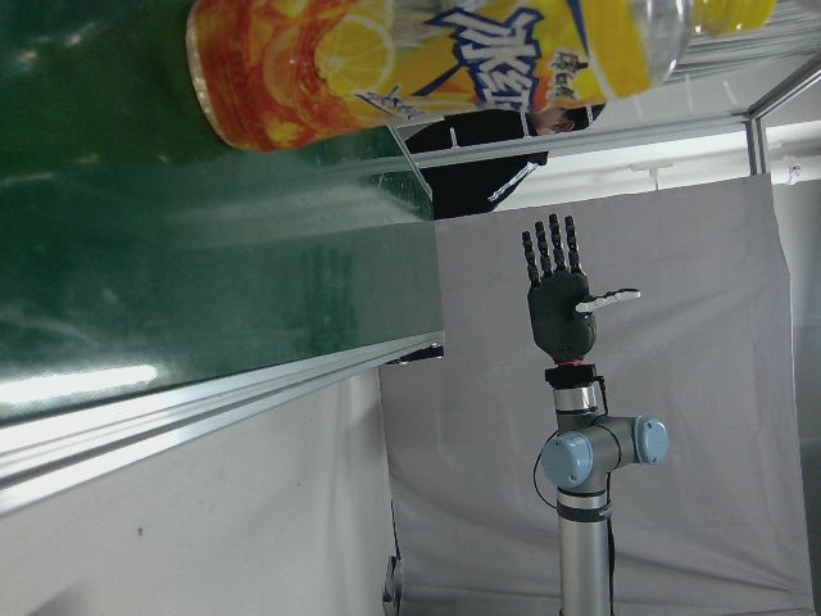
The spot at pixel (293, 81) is 3.8 cm above the table.
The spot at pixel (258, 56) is 2.7 cm above the table.
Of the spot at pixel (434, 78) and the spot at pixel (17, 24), the spot at pixel (434, 78) is higher.
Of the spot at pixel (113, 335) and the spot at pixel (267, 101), the spot at pixel (267, 101) is higher.
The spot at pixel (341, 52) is 5.8 cm above the table.
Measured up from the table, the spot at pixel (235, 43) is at 1.9 cm.
